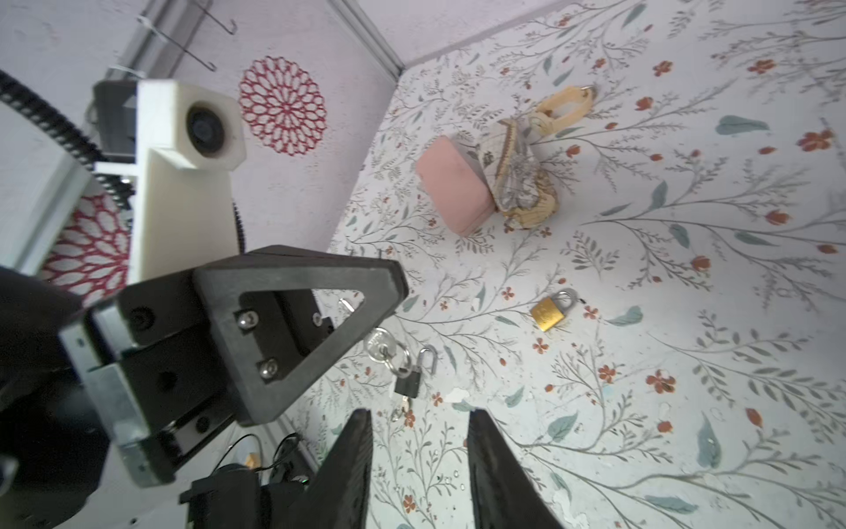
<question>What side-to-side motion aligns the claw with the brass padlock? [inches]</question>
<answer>right 5.0</answer>
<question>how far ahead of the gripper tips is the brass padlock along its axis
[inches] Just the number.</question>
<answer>6.7</answer>
